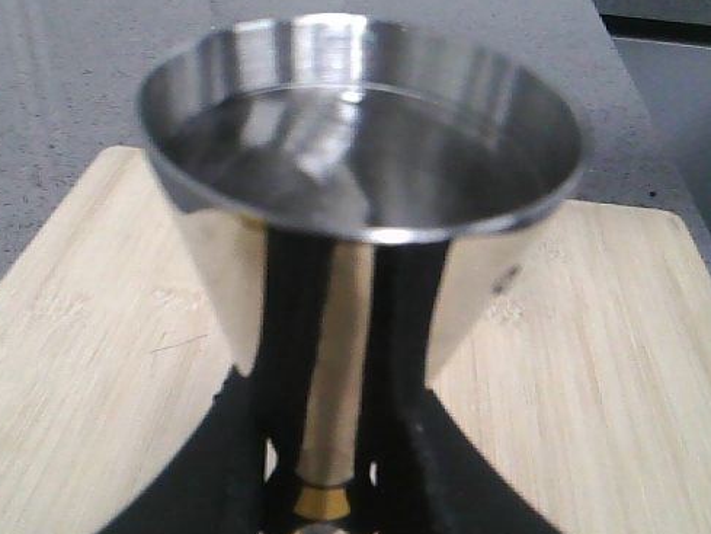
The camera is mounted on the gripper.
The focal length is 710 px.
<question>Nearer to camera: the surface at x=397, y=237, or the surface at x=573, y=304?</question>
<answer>surface at x=397, y=237</answer>
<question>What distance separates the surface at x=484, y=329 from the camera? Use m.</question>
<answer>0.268</answer>
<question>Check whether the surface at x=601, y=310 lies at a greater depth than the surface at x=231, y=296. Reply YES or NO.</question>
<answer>YES.</answer>
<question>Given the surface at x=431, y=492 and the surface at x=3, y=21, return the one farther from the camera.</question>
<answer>surface at x=3, y=21</answer>
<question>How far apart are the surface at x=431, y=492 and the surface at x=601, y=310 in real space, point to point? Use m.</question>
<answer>0.220</answer>
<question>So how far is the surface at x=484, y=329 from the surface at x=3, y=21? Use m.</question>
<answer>0.428</answer>
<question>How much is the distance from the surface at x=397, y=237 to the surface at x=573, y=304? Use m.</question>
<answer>0.232</answer>
